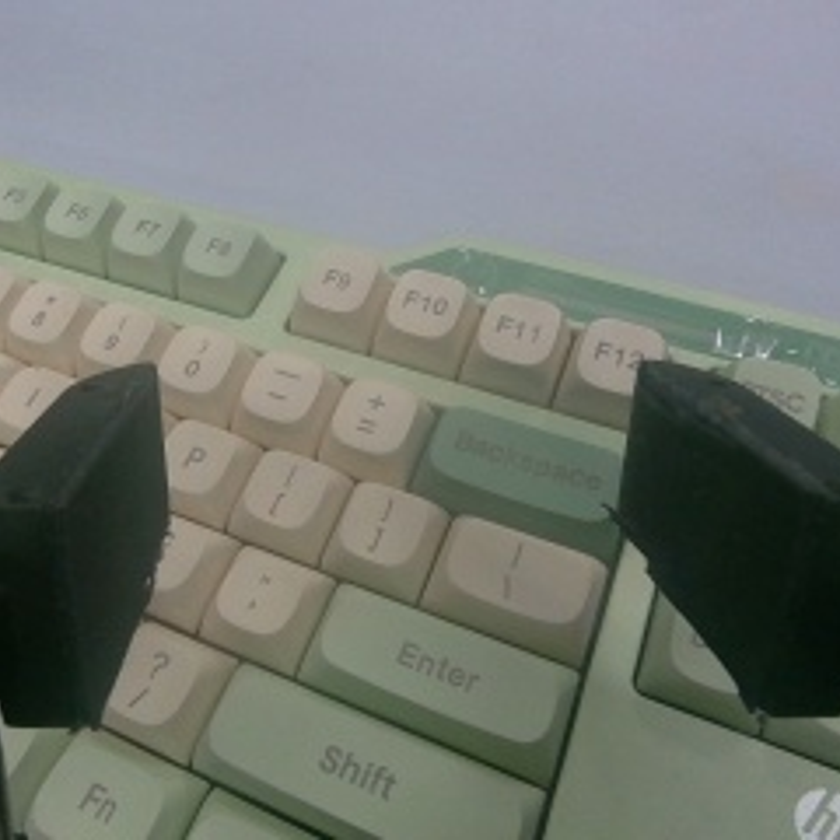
Question: What's the end-to-end length of the Enter key seen at x=439, y=666?
Options: 6.0 cm | 4.0 cm
Answer: 4.0 cm

Question: What would you say the width of the Enter key seen at x=439, y=666 is, in cm?
Answer: 1.6 cm

Question: Who's closer to the camera, the Shift key seen at x=362, y=764 or the Backspace key seen at x=512, y=470?
Options: the Shift key | the Backspace key
Answer: the Shift key

Question: What's the distance from my viewpoint to the Enter key seen at x=439, y=666?
Options: 6.3 cm | 11.6 cm
Answer: 11.6 cm

